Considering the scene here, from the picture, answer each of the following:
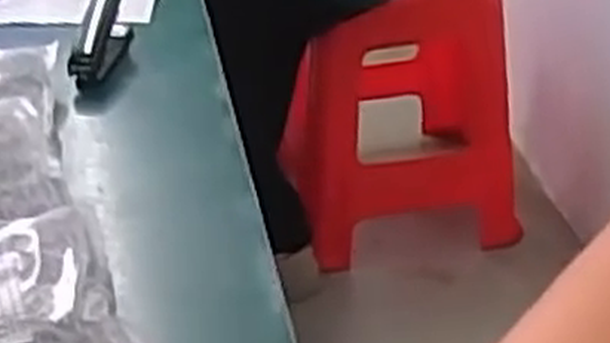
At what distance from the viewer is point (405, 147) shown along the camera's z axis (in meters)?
2.040

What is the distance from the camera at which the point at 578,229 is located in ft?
6.203

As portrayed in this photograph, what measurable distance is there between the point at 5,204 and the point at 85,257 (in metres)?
0.080

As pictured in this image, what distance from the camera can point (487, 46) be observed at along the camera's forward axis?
1814mm

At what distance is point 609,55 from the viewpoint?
5.205 ft

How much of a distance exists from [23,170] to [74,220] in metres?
0.082

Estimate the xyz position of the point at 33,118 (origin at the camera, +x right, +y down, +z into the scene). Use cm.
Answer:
(-21.4, -4.2, 88.1)

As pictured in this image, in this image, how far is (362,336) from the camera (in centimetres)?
174.0

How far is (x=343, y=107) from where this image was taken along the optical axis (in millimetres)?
1747

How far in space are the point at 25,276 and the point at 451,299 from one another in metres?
1.175

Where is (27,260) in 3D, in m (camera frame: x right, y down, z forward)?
(-0.178, 0.057, 0.714)

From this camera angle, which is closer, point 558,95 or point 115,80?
point 115,80

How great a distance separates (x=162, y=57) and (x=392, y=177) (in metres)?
0.825

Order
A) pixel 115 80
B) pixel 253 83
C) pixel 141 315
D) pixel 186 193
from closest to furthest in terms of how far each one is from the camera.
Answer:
pixel 141 315 → pixel 186 193 → pixel 115 80 → pixel 253 83

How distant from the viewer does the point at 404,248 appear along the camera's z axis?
1.800m

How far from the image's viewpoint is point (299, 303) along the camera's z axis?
1.708 m

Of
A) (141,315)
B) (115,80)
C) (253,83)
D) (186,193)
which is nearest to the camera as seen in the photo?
(141,315)

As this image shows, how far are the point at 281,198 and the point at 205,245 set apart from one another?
0.944 meters

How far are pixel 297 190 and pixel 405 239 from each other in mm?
195

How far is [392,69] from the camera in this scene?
1.884m

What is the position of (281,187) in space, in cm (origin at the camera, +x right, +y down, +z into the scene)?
(-3.7, 2.6, 175.6)

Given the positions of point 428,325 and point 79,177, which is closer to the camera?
point 79,177
